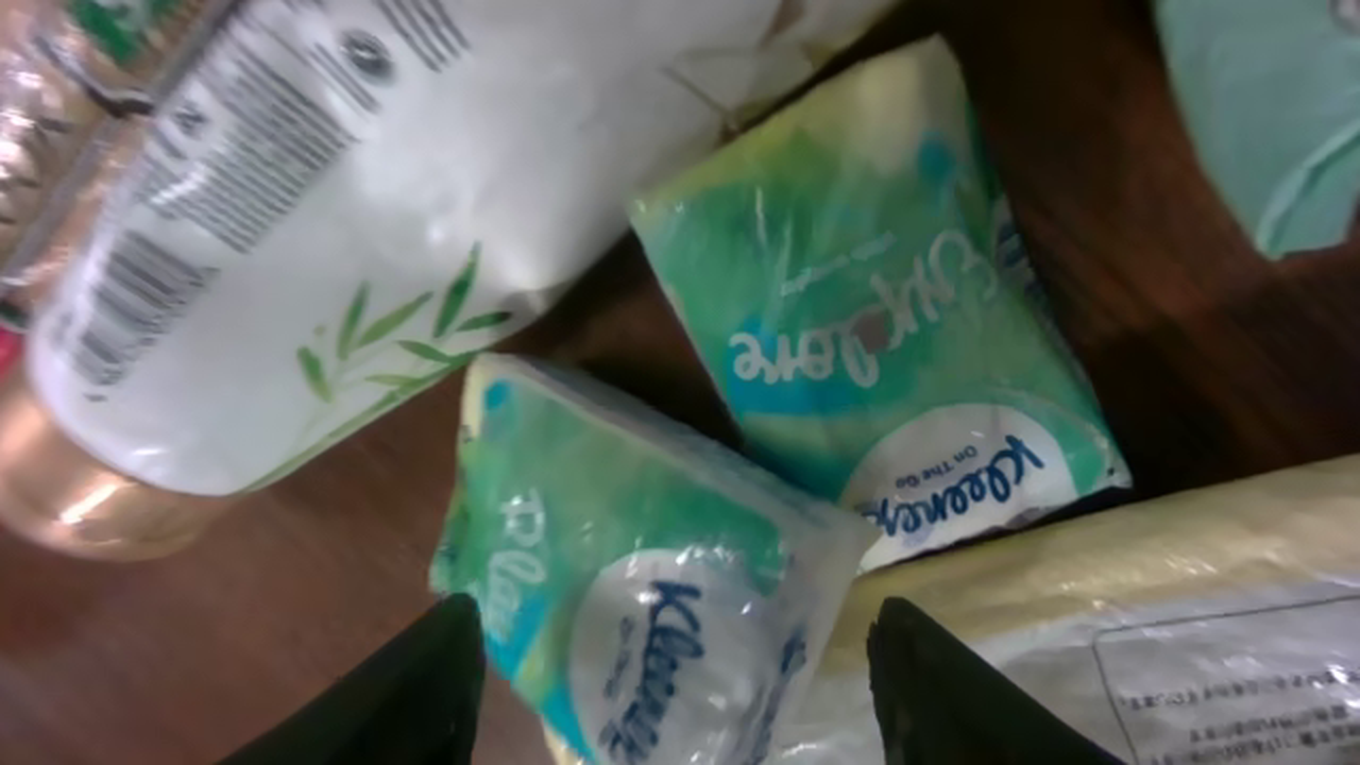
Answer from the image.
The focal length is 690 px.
Question: teleop here, will the teal packet near (834, 243) fit between the pads at 2.2 cm open?
Answer: no

Question: Give me the depth of the teal packet near (834, 243). I need it in centimeters. Round it.
Answer: 10 cm

